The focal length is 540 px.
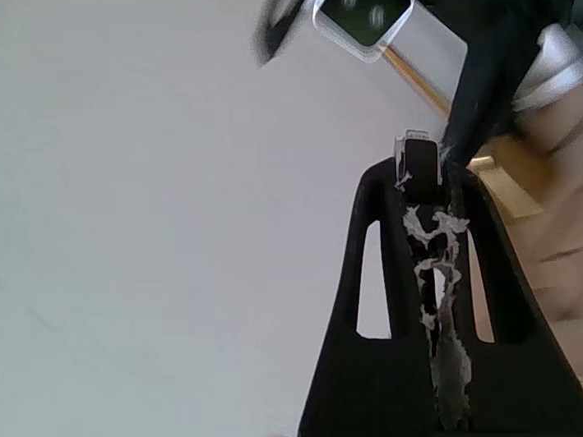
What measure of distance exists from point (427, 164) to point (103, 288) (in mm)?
392

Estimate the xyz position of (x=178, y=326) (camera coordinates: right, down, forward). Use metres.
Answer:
(-0.093, 0.092, 0.475)

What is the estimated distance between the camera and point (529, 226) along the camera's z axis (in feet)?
1.987

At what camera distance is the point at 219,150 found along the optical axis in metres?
0.536

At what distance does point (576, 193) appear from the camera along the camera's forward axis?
1.886ft

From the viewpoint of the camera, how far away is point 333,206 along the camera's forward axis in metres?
0.575

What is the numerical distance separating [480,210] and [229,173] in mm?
442

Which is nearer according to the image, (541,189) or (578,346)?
(578,346)

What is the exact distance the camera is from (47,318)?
1.432ft

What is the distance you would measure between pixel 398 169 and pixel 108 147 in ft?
1.376

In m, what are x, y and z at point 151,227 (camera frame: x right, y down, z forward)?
(-0.119, 0.008, 0.488)

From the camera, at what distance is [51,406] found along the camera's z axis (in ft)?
1.385

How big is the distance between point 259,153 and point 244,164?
0.022 m

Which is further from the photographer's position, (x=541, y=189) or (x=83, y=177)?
(x=541, y=189)

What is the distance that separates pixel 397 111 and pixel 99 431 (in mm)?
461

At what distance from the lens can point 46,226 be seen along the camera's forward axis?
1.488ft

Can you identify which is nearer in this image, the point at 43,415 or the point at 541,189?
the point at 43,415

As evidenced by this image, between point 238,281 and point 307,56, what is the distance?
0.277 metres

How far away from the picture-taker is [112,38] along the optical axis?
1.692 ft

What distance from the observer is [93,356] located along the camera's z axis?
44.3 centimetres

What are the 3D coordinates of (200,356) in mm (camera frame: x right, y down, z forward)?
(-75, 118, 475)
